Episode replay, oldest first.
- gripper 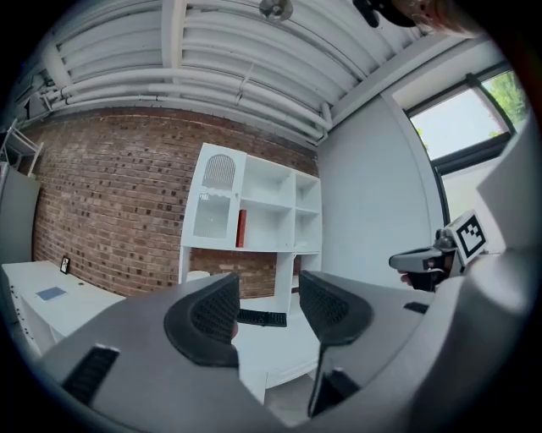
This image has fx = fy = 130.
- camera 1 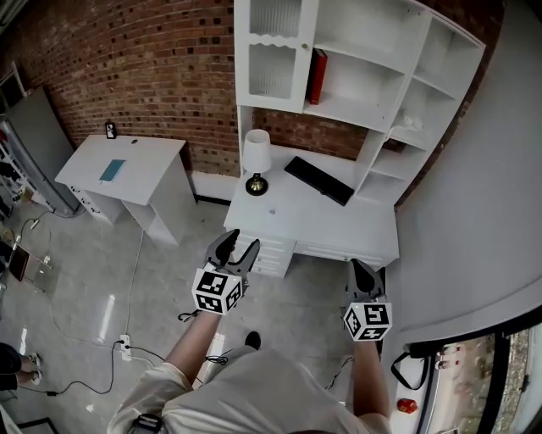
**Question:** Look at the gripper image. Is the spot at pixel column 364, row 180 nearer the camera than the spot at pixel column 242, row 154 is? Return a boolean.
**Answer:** false

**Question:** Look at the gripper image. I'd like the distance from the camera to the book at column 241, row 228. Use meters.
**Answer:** 0.820

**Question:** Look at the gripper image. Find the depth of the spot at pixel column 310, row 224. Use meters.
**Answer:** 1.116

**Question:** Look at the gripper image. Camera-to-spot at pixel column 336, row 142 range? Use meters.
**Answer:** 1.339

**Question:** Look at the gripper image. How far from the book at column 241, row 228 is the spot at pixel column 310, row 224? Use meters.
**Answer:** 0.628

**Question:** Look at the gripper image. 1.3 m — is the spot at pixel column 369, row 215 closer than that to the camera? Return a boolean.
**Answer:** true

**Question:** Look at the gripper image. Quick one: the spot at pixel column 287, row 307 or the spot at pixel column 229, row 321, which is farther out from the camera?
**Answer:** spot at pixel column 287, row 307

